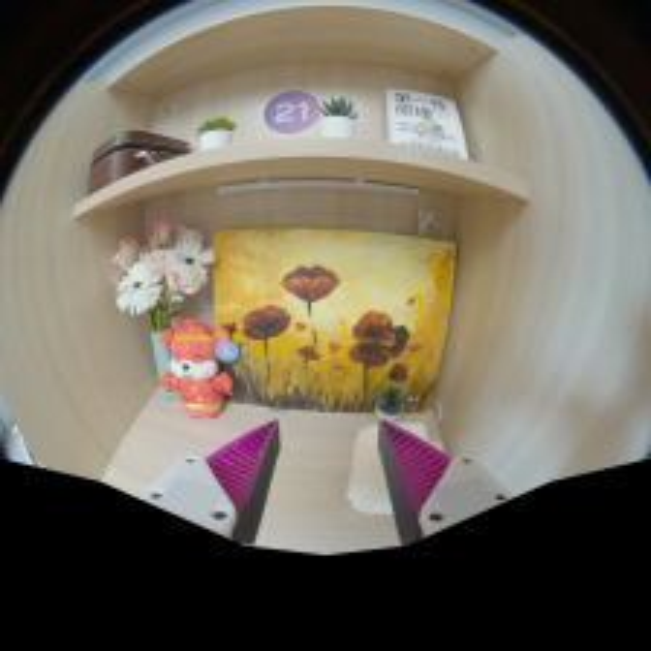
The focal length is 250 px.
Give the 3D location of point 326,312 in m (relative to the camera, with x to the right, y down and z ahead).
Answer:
(0.002, -0.024, 0.492)

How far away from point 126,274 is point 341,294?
1.539 feet

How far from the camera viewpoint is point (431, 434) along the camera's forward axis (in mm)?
494

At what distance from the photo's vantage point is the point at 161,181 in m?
0.25

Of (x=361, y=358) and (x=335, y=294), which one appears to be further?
(x=361, y=358)

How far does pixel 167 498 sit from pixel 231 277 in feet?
1.54

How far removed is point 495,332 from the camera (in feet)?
1.09

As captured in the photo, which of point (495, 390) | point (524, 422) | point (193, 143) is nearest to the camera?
point (524, 422)

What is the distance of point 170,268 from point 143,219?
9.33 inches

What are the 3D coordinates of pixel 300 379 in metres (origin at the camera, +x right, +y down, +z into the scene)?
(-0.054, 0.117, 0.534)

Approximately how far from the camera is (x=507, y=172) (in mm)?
251

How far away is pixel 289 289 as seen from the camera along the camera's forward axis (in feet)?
1.59

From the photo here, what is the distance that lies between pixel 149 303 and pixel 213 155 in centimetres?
30.7

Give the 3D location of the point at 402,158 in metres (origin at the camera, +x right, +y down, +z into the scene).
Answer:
(0.080, -0.175, 0.217)

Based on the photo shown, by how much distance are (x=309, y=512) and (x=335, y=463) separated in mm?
118

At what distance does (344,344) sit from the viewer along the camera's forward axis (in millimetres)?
508

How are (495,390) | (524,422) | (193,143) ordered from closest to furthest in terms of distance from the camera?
(524,422) → (495,390) → (193,143)

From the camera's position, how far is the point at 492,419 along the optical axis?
0.31 m

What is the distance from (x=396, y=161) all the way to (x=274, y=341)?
402 mm

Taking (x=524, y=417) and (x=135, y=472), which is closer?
(x=524, y=417)

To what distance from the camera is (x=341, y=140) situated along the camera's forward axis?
214mm

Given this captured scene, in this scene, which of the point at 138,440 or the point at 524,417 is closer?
the point at 524,417

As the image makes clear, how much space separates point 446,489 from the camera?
2.89 inches
